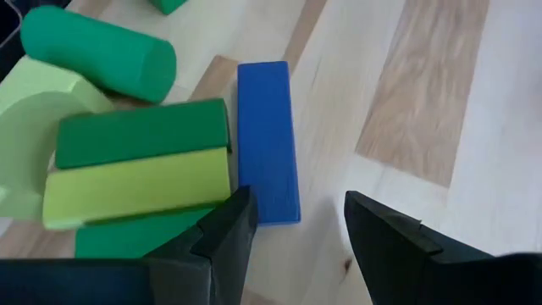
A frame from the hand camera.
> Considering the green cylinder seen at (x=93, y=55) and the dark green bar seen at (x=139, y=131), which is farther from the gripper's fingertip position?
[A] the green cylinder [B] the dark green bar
A
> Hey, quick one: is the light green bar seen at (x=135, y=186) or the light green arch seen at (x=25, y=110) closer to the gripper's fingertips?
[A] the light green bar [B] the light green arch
A
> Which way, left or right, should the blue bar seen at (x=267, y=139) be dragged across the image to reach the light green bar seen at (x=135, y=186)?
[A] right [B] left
B
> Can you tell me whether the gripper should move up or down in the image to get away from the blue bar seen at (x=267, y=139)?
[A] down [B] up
A
